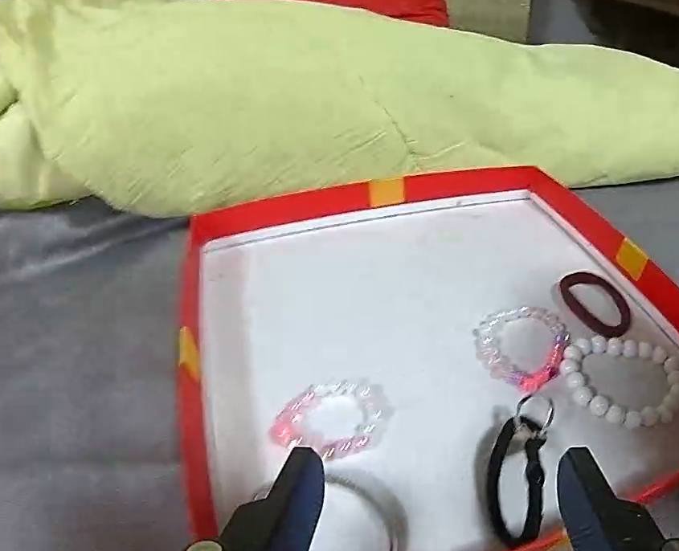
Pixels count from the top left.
Next: the spot at (x=676, y=59) or the spot at (x=235, y=230), which is closer to the camera?
Answer:
The spot at (x=235, y=230), I think.
What distance separates the light green quilt at (x=308, y=100) from the red-rimmed tray at (x=586, y=218)?
Answer:
That's roughly 8.6 inches.
For this image, is the camera closer to the spot at (x=78, y=271) or not, when compared with the red-rimmed tray at (x=586, y=218)?
Answer:
no
closer one? the spot at (x=677, y=23) / the spot at (x=176, y=103)
Answer:
The spot at (x=176, y=103) is closest.
Along the viewing direction, how far away is the light green quilt at (x=308, y=100)?
Answer:
The depth is 13.8 inches.
